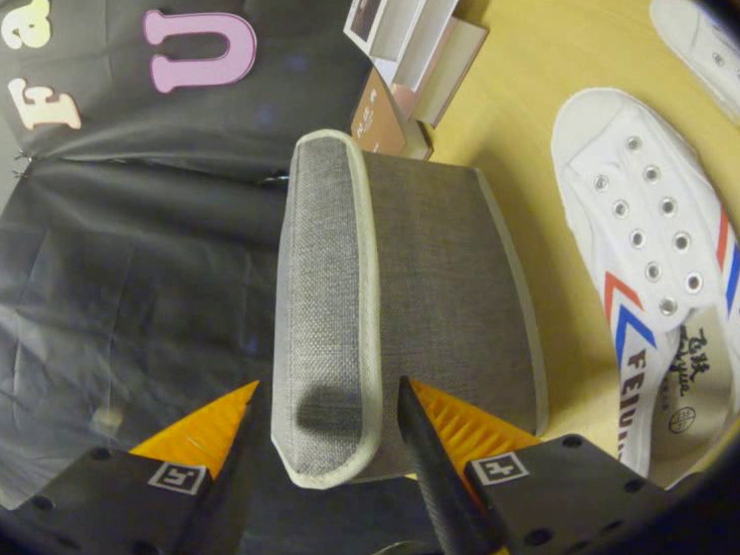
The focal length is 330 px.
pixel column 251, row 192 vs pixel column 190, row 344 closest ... Pixel column 190, row 344.
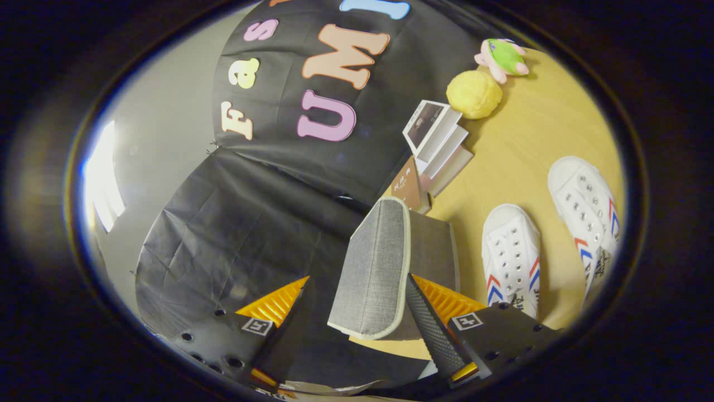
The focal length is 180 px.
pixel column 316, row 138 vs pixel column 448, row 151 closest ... Pixel column 448, row 151.
